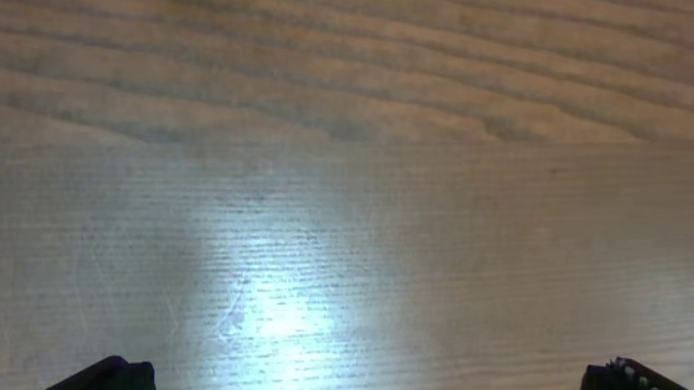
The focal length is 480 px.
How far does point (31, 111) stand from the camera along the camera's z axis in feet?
0.660

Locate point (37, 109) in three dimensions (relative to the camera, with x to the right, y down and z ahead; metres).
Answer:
(-0.126, -0.034, 0.201)

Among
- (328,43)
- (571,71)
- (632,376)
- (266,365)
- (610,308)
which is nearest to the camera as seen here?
(632,376)

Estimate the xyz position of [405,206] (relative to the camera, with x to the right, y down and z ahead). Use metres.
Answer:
(0.031, 0.006, 0.251)

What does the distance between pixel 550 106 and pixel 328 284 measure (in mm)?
152

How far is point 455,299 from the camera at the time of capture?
27.9 centimetres

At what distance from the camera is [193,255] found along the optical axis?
23.6 cm

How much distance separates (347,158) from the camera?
0.236 metres

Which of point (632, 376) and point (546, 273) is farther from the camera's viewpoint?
point (546, 273)

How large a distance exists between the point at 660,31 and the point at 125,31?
261 millimetres

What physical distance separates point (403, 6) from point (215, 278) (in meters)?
0.159

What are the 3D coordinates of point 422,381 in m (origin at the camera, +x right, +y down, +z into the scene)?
(0.048, 0.119, 0.296)

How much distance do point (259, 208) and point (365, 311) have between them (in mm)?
86

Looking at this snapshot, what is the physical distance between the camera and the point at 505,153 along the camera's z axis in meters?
0.253

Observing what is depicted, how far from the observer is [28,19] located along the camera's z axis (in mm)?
191

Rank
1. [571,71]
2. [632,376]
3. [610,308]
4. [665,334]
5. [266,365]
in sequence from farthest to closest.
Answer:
[665,334] → [610,308] → [266,365] → [571,71] → [632,376]

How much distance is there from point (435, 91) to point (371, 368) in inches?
6.51

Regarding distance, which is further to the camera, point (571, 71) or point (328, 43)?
point (571, 71)

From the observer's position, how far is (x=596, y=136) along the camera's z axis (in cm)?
26.1

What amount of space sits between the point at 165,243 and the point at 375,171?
107 mm

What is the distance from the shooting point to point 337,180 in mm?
238

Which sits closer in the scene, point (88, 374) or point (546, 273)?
point (88, 374)

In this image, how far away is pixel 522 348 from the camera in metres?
0.305
